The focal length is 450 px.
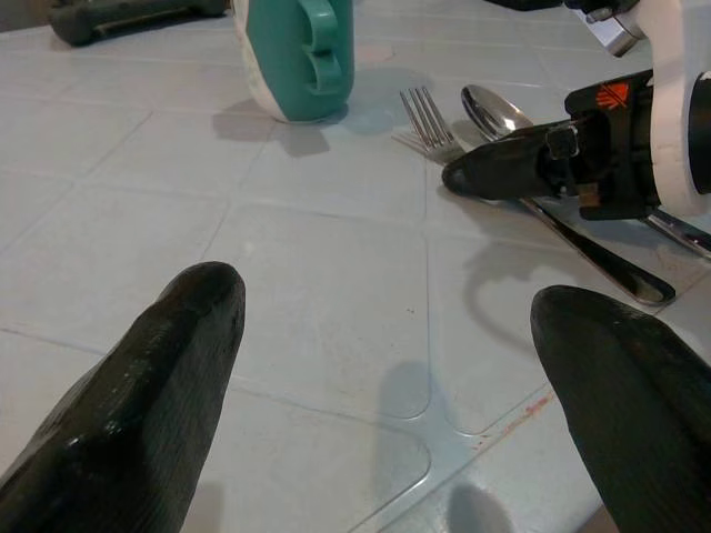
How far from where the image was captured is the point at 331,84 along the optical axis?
0.901 feet

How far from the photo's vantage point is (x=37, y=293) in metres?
0.20

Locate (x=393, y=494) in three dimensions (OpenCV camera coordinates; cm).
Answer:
(1.0, 7.0, 13.6)

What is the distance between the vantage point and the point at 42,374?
168 millimetres

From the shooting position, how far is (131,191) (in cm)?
26.1

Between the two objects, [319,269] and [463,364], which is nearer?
[463,364]

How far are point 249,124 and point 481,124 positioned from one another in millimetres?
160

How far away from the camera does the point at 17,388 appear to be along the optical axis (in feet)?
0.54

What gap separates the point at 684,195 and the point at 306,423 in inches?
6.25

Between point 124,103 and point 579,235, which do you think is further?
point 124,103

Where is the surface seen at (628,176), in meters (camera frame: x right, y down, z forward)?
(0.105, -0.035, 0.174)

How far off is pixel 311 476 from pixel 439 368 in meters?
0.06

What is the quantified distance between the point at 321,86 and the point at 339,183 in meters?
0.06

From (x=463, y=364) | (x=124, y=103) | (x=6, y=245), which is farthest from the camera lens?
(x=124, y=103)

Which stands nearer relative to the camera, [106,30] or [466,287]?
[466,287]

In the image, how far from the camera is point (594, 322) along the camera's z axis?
0.08 meters

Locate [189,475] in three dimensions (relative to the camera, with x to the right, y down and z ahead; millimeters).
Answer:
(-28, 34, 73)

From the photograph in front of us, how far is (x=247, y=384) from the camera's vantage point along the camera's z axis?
164mm

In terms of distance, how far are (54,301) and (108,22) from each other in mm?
439

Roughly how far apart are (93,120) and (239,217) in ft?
0.62

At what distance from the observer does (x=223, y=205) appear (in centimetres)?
24.7

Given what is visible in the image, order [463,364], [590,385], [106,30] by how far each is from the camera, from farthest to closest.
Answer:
[106,30] > [463,364] > [590,385]

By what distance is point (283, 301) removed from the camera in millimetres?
193
